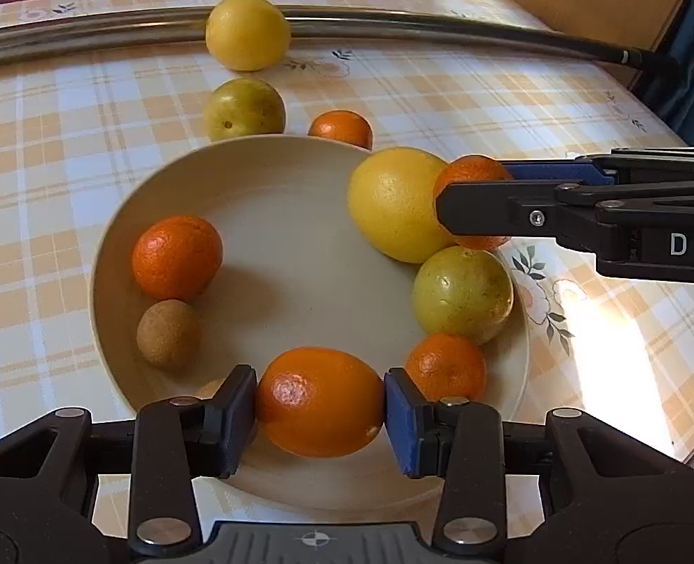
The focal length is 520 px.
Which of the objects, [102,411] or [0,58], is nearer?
[102,411]

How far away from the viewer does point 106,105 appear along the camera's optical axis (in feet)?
0.97

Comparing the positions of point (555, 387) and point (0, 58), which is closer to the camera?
point (555, 387)

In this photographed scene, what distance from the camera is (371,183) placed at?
24.3 cm

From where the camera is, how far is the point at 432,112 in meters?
0.38

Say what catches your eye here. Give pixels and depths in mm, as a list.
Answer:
- small tangerine [340, 129]: 289 mm
- green-yellow fruit [246, 110]: 263 mm
- big orange [320, 403]: 131 mm
- greenish yellow fruit [462, 294]: 220 mm
- long metal pole [46, 38]: 296 mm
- small brown round fruit [166, 334]: 188 mm

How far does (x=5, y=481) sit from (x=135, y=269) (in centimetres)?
14.4

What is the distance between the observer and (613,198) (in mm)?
135

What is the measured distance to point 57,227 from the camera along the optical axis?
23.2 centimetres

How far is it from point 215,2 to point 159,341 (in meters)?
0.36

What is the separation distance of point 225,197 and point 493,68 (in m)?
0.33

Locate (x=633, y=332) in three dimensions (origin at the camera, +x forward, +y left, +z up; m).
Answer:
(0.293, -0.181, -0.034)

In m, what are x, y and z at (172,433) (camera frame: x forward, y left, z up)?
(0.090, 0.032, -0.028)

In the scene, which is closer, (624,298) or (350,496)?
(350,496)

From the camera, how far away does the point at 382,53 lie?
41.9 cm

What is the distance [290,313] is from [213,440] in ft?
0.44

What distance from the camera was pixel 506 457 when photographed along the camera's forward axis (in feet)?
0.32

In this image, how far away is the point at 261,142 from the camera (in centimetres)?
26.6
